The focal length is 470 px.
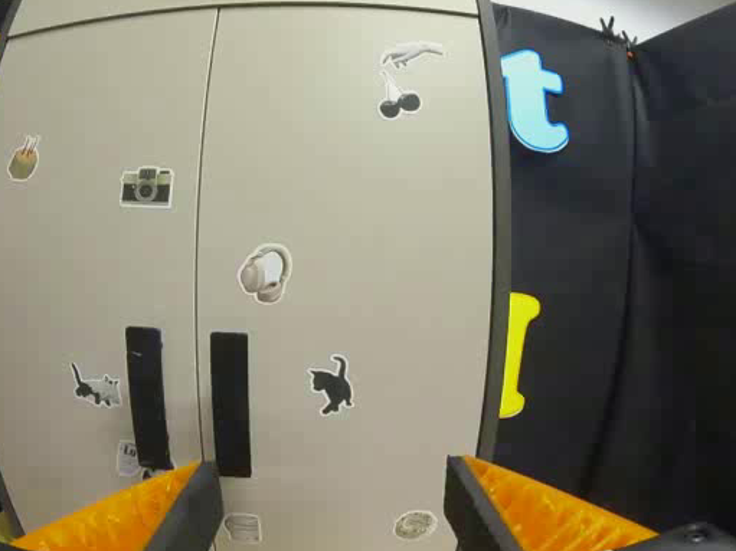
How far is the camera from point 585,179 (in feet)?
2.157

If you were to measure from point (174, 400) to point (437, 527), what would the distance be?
0.272 m

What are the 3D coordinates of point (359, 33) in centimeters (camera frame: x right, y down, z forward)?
(-0.3, -22.9, 33.8)

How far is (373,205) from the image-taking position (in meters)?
0.345

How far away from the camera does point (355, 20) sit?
33.7 centimetres

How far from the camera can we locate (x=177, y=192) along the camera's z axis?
0.328m

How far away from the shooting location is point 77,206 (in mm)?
320

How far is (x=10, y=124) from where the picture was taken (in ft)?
1.004

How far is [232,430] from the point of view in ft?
1.106

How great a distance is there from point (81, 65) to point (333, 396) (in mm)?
394

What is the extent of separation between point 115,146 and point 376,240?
23.0cm

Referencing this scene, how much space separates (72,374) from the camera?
32.6 centimetres

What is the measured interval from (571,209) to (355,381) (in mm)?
479

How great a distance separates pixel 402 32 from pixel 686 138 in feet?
1.833

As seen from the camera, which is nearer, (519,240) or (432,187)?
(432,187)

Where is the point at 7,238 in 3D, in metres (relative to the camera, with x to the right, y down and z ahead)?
(-0.314, -0.034, 0.313)

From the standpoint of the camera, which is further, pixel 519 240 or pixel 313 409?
pixel 519 240

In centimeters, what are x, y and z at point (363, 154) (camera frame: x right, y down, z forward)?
(-0.2, -10.5, 34.2)

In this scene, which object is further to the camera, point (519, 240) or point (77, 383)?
point (519, 240)

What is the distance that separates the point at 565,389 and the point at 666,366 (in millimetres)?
201

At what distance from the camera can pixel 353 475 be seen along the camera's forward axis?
1.174 feet
